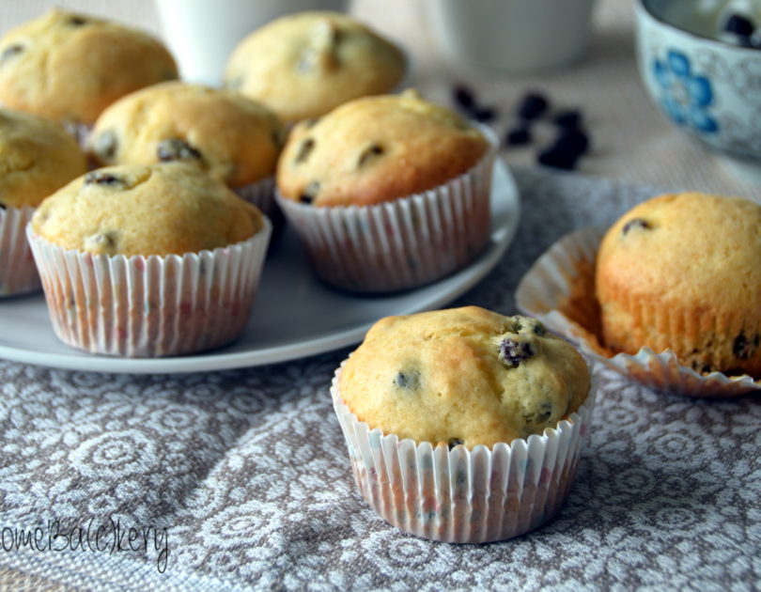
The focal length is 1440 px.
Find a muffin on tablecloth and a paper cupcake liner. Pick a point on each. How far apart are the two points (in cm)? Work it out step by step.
Muffin on tablecloth: pixel (464, 421), depth ≈ 39.2 cm
Paper cupcake liner: pixel (464, 478), depth ≈ 39.1 cm
Difference in the image plane ≈ 1.6 cm
Depth difference = 39.2 − 39.1 = 0.1 cm
Straight-line distance = √(difference in the image plane² + depth difference²) = √(1.6² + 0.1²) = 1.6 cm
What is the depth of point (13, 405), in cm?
47.0
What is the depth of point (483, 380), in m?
0.398
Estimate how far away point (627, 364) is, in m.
0.458
